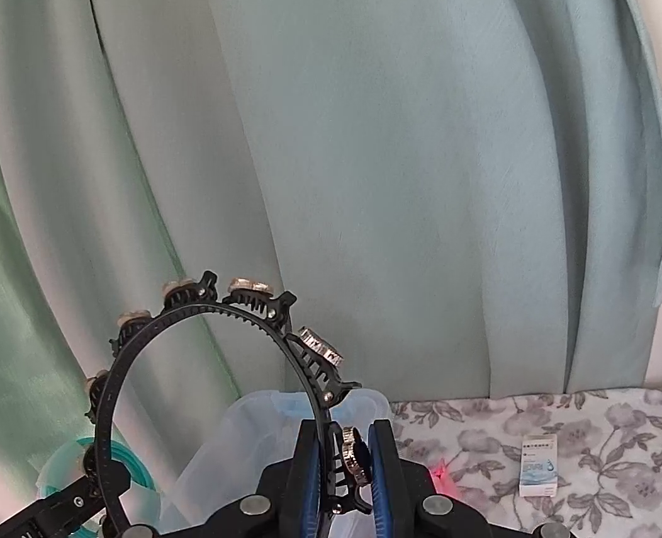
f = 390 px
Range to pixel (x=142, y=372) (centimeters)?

The camera is 43.1 centimeters from pixel (x=142, y=372).

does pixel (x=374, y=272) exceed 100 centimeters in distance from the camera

no

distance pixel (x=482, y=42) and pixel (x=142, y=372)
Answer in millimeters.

Best guess: 510 millimeters.

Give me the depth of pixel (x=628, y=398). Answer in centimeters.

Roughly 39.4 centimeters.

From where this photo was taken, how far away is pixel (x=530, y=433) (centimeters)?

About 42.5 centimeters.

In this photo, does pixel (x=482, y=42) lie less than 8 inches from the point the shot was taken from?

no

